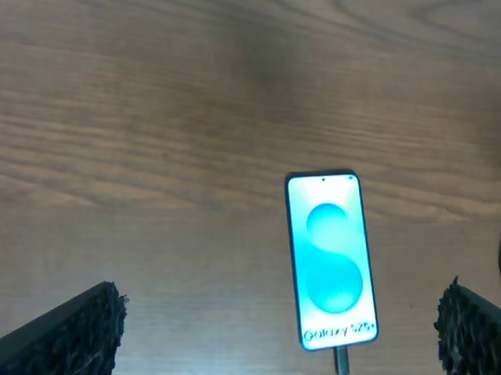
Operator: The phone at (325, 216) — how far ahead of the fingertips along the approach axis? Measure in cm. Leave out the unit.
Robot: 23
Operator: What lateral offset separates the phone at (325, 216) from the gripper's fingertips? Measure in cm. Leave out the unit. Count right as positive.
Robot: +4
